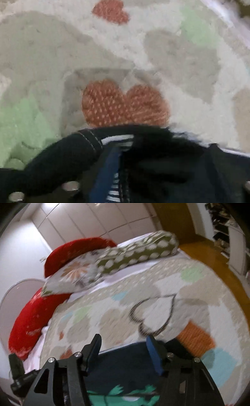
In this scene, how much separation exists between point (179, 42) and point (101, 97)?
5.43 inches

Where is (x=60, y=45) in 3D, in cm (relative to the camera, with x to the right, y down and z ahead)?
(-6.4, -5.3, 17.8)

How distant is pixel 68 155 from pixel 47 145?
0.03 meters

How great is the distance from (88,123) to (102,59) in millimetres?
67

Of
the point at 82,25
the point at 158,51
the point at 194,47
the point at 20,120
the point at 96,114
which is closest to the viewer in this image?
the point at 20,120

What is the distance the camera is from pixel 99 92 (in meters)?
0.18

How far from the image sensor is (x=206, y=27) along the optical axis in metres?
0.29

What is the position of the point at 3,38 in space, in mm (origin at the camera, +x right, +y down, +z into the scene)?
(-118, -56, 153)

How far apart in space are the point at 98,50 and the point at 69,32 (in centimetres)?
3.6

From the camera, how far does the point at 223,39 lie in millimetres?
312

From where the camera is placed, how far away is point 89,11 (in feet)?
0.67

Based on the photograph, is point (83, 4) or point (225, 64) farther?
point (225, 64)

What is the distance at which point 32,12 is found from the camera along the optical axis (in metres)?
0.17

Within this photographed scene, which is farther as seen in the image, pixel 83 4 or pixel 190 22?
pixel 190 22

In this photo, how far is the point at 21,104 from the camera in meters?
0.15

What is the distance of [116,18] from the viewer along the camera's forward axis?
216 millimetres

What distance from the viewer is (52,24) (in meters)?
0.18

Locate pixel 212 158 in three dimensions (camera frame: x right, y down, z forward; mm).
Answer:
(43, 29, 89)

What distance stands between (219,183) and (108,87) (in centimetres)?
13.5

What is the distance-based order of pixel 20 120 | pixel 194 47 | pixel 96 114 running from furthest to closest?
1. pixel 194 47
2. pixel 96 114
3. pixel 20 120

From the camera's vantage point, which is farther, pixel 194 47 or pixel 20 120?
pixel 194 47

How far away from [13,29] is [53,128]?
0.338ft

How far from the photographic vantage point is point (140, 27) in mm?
227
